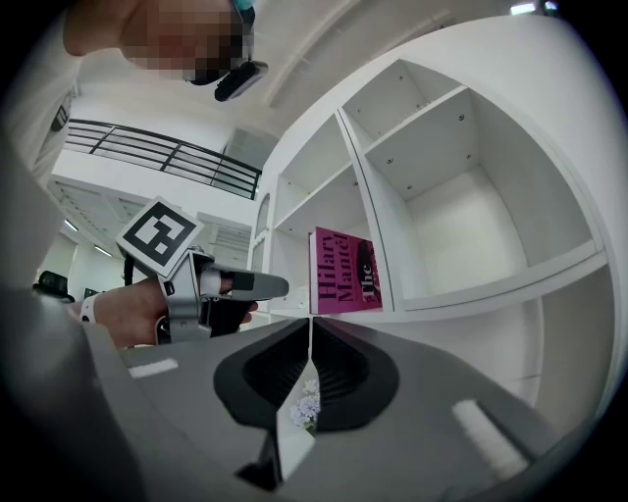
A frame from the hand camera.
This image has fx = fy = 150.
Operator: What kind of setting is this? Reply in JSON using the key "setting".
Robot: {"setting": "indoor room with white walls and a railing above"}
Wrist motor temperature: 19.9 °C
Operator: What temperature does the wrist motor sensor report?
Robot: The wrist motor temperature is 19.9 °C.
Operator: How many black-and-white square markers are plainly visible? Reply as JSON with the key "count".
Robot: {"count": 1}
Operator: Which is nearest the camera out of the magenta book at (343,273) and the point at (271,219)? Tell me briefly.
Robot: The magenta book at (343,273), I think.
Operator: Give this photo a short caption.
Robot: Gripper facing a white shelving unit
